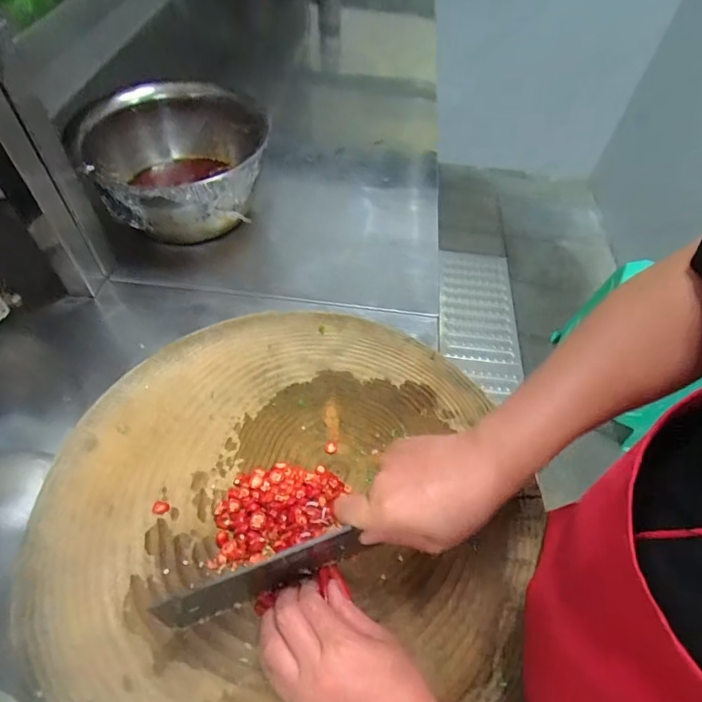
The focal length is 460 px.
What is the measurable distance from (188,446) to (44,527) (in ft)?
0.43

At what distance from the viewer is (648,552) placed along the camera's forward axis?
0.20 meters

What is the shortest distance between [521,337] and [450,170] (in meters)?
0.87

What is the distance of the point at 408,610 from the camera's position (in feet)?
1.26

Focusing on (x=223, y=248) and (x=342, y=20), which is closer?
(x=223, y=248)

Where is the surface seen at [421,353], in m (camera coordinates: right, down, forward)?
(0.082, 0.003, 0.529)

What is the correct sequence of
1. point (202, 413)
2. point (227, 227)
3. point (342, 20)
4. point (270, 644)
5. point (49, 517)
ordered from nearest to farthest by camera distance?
point (270, 644) → point (49, 517) → point (202, 413) → point (227, 227) → point (342, 20)

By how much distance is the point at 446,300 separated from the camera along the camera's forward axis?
1.88m

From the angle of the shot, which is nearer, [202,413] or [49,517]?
[49,517]

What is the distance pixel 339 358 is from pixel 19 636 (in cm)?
36.4

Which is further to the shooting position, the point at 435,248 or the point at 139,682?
the point at 435,248

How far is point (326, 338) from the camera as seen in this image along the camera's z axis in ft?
1.76

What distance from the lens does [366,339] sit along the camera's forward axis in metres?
0.54

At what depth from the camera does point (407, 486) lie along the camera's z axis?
0.32m

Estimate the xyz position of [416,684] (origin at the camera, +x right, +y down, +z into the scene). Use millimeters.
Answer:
(44, 224, 307)

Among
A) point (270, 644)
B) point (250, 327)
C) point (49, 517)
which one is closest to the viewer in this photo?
point (270, 644)

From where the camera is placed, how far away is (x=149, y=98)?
740 mm

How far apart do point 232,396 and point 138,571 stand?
0.18 m

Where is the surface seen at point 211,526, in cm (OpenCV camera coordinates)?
(-12.6, 15.9, 41.2)

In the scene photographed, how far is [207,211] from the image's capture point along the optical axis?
0.68 metres

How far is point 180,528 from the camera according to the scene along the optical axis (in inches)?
16.19

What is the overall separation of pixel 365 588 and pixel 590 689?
21.1 cm

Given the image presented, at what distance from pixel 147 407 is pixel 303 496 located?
0.19 m
